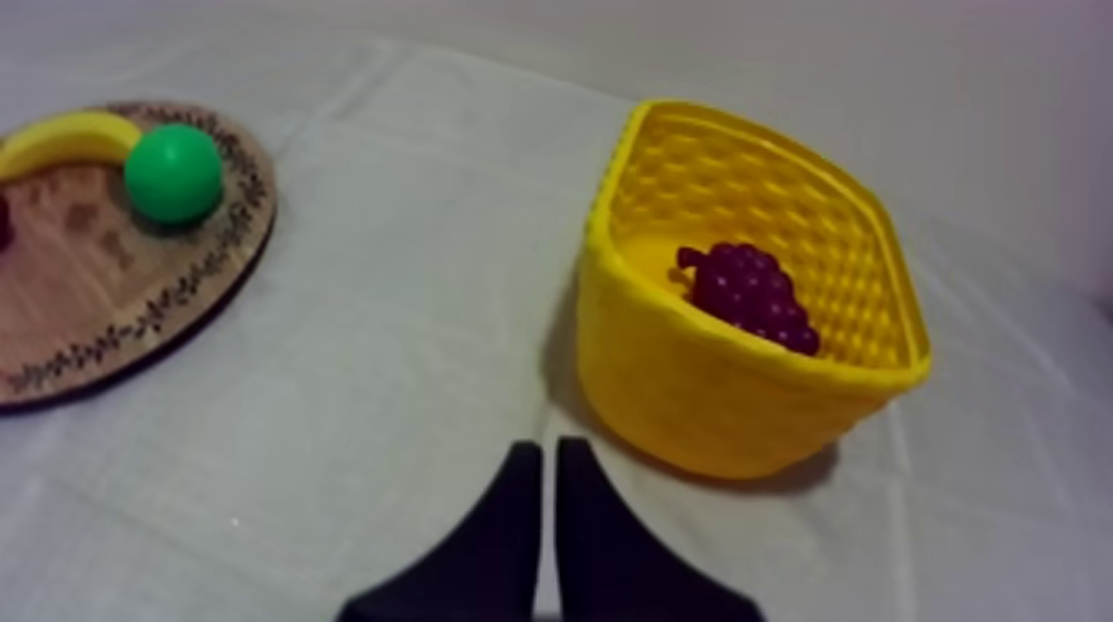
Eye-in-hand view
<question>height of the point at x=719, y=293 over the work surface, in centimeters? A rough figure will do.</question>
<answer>4 centimeters</answer>
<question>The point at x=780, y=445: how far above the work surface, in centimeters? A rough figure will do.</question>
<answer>5 centimeters</answer>
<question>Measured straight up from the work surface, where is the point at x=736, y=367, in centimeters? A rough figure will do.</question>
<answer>9 centimeters</answer>
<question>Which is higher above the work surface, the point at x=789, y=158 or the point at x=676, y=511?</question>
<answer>the point at x=789, y=158</answer>
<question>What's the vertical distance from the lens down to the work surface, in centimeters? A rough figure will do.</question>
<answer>26 centimeters</answer>
